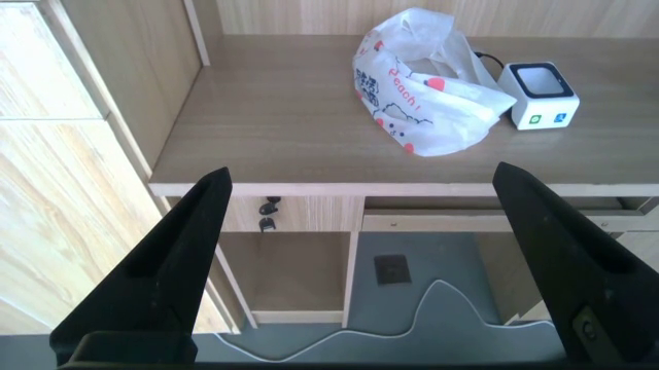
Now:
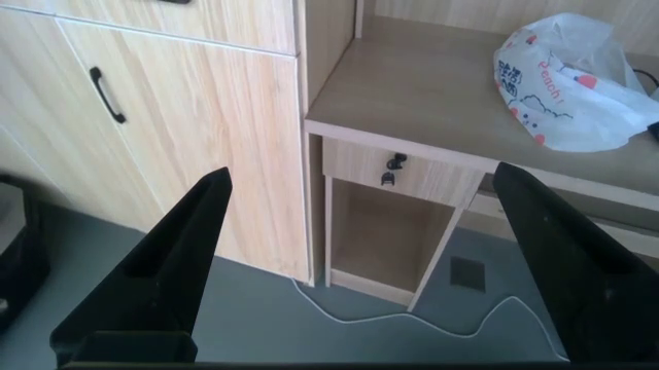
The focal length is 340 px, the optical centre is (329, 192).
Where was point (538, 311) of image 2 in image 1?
[461, 288]
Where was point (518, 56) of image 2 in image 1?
[370, 64]
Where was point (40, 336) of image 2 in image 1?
out of view
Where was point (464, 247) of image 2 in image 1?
[384, 244]
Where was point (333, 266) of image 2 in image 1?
[253, 309]
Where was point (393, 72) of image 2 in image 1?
[250, 100]
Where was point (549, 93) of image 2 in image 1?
[405, 100]
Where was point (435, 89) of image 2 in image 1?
[297, 112]
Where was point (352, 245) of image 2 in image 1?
[269, 277]
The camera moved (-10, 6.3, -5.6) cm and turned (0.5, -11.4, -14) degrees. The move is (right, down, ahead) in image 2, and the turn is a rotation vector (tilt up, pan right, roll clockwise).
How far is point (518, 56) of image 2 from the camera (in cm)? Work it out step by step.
Same point in image 1: (370, 64)
Lens distortion: small
With the camera's turn undone = (370, 64) rotated by (-0.5, 11.4, 14) degrees = (472, 83)
Disparity in x = 472 − 518 = -46 px
Pixels from centre = 472 − 329 = 143 px
Depth = (focal length × move right − pixels from centre × move ahead) / disparity = (340 × (-10) − 143 × (-5.6)) / (-46) = (-3400 − (-800.8)) / (-46) = -2599.2 / (-46) = 56.5 cm
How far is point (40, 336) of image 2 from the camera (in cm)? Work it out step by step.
Same point in image 1: out of view, so can't triangulate
Depth by eye ≈ 94.4 cm
